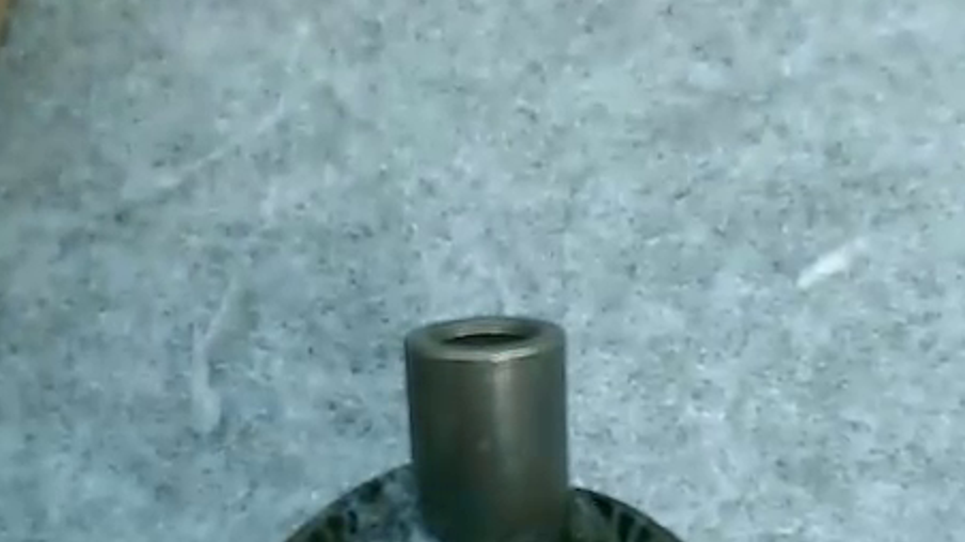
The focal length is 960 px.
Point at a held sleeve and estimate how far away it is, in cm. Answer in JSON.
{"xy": [481, 419], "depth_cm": 10.1}
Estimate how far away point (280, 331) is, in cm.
15.8
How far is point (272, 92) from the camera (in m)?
0.165
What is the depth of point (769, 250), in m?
0.161
